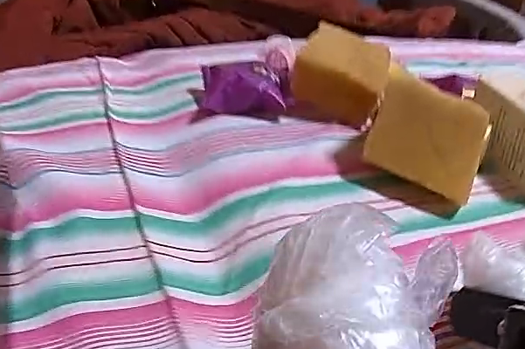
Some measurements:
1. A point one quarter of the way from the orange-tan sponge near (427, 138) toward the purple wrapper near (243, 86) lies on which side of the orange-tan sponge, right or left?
left
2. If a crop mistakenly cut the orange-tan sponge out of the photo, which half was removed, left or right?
right
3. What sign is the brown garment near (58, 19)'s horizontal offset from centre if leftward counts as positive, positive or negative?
positive
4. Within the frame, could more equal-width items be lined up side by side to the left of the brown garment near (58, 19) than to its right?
no
